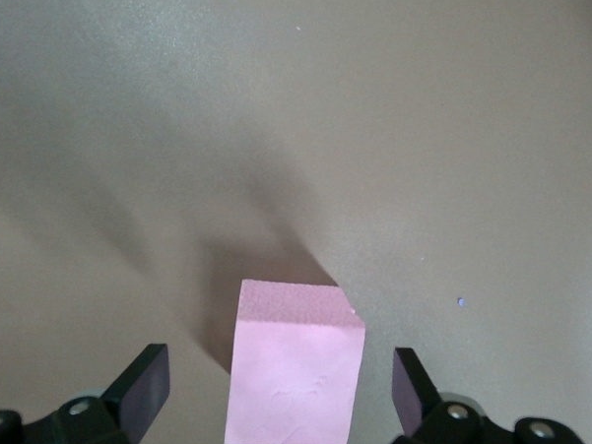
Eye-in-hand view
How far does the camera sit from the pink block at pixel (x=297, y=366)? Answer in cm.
It's roughly 17.6 cm from the lens.
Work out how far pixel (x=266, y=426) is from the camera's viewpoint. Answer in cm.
It's 17.9 cm away.
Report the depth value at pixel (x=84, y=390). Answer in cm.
Looks like 22.8 cm.
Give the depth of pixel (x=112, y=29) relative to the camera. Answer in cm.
Maybe 20.1 cm.
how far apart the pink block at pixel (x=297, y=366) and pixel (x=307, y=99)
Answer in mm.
Close to 142 mm.
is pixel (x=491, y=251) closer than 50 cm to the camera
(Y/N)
Y
